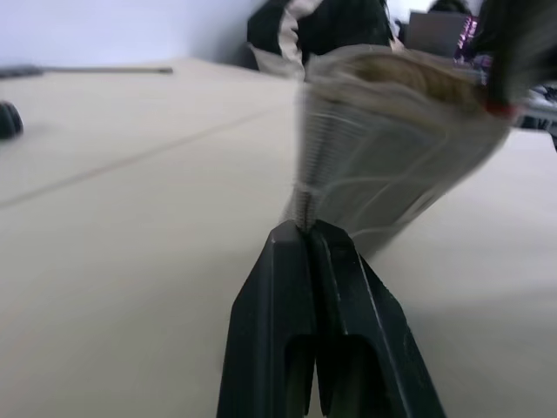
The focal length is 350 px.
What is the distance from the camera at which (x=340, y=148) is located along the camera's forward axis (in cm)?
8.4

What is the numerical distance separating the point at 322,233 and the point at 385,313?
22 mm

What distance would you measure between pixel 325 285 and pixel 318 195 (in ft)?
0.08

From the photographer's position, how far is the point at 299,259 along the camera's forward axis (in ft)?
0.23

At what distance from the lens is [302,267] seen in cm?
6.9

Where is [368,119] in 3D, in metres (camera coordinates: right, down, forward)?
(0.022, -0.022, 0.081)

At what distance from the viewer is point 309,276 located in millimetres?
67

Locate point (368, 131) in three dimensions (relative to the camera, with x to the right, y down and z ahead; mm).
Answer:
(23, -19, 83)

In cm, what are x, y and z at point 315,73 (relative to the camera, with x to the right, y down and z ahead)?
(0.9, -3.1, 7.8)

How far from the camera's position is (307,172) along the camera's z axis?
8.3 cm

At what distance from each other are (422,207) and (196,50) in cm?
84.2

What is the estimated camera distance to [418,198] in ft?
0.43

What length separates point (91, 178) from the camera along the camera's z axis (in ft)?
0.89

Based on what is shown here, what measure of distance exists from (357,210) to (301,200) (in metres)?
0.04

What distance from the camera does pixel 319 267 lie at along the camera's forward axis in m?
0.07

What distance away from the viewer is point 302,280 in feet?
0.22
